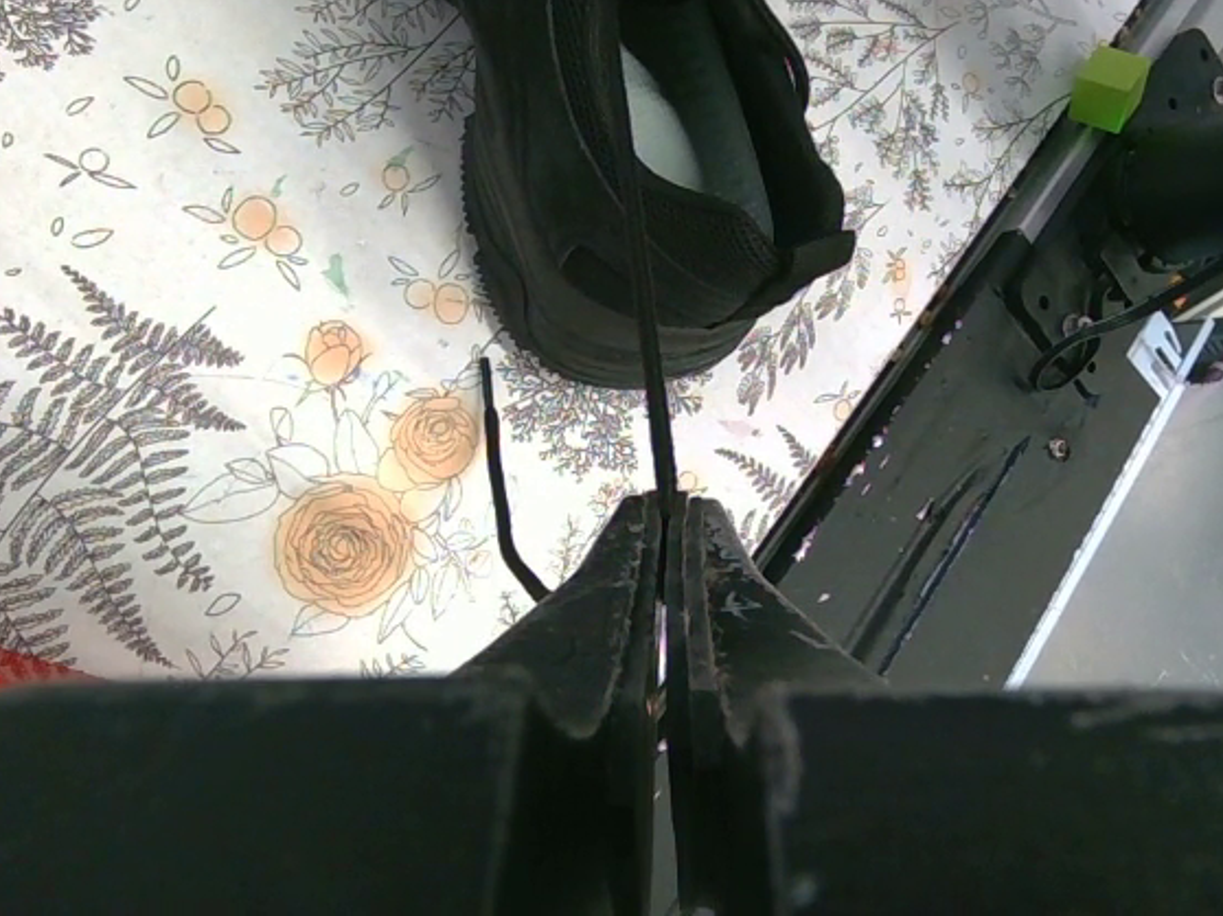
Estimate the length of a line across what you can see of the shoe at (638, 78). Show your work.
Real span ≈ 9.7 cm
Edge pixels: (465, 137), (783, 30)
Span in pixels = √((783 − 465)² + (137 − 30)²) = 336 px
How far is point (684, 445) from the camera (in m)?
0.336
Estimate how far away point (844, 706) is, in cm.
3.3
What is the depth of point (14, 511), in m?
0.241
